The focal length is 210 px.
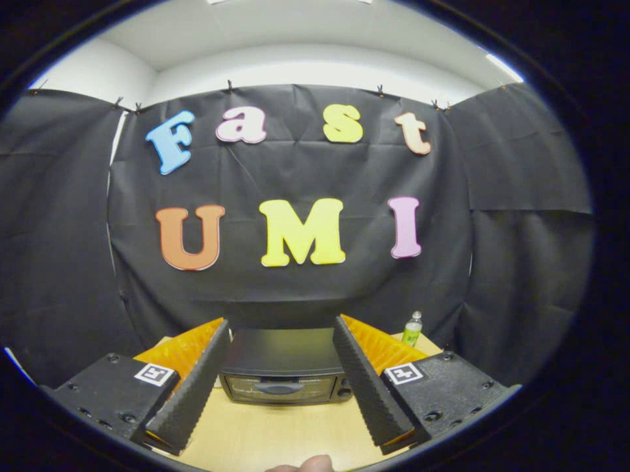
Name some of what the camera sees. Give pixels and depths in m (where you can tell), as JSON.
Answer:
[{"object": "black toaster oven", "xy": [282, 367], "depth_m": 0.395}, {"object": "green label", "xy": [413, 328], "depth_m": 0.605}, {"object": "light wooden table", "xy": [277, 432]}]

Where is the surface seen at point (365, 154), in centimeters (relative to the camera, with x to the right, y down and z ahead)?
(25.5, -44.8, 93.2)

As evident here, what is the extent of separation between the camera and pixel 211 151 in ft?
2.559

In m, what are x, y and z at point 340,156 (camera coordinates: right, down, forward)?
(0.130, -0.417, 0.904)

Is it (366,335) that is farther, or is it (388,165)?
(388,165)

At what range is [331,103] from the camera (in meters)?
0.897

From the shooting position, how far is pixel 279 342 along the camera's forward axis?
509mm

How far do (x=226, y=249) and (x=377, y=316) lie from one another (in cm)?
77.1

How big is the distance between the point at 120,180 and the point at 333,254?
105.6 cm

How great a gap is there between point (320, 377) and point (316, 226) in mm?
652

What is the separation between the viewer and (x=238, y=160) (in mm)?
815

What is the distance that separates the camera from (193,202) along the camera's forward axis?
766mm

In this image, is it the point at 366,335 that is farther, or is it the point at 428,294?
the point at 428,294

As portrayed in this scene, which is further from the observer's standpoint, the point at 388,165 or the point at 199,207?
the point at 388,165

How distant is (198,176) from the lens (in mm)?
769

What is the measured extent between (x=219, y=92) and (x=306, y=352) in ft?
4.350

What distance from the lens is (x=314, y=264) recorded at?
0.870m

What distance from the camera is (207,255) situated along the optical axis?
773mm
